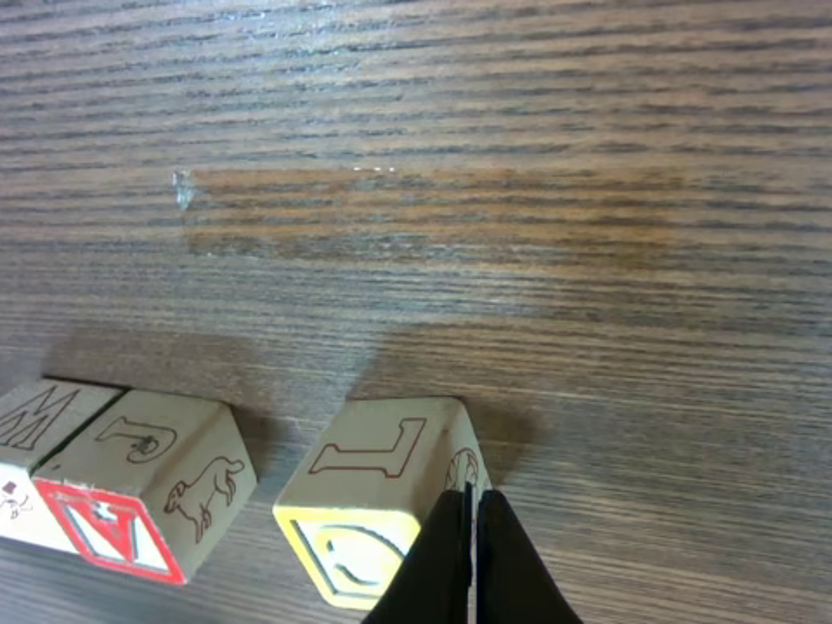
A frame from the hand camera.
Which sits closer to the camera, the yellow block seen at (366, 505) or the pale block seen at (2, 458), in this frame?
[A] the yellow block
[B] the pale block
A
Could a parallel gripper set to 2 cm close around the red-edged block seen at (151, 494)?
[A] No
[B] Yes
A
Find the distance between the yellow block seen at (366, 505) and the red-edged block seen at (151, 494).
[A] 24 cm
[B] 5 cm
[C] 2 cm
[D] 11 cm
B
